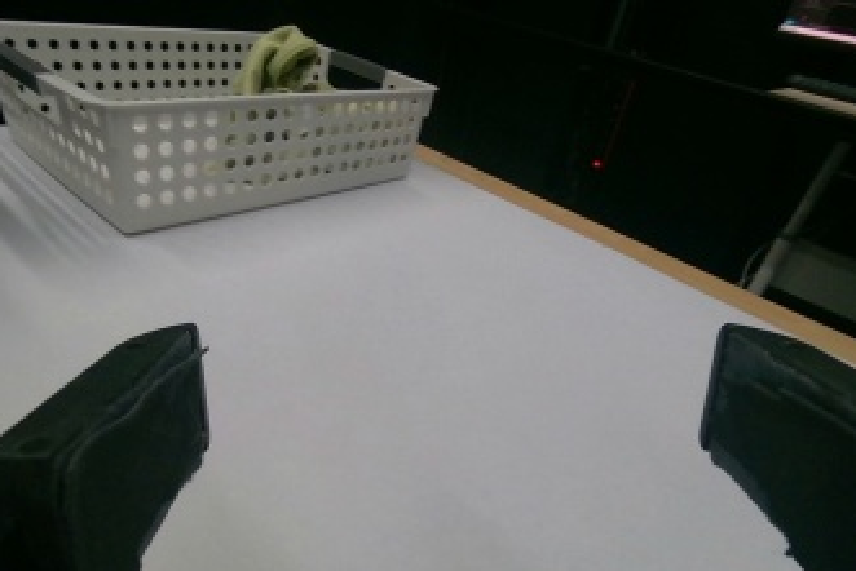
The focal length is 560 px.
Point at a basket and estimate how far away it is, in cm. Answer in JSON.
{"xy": [210, 143], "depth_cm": 35.4}
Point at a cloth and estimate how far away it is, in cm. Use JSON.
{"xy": [278, 60], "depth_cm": 41.6}
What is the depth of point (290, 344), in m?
0.28
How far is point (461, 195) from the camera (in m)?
0.51
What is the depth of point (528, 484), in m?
0.23
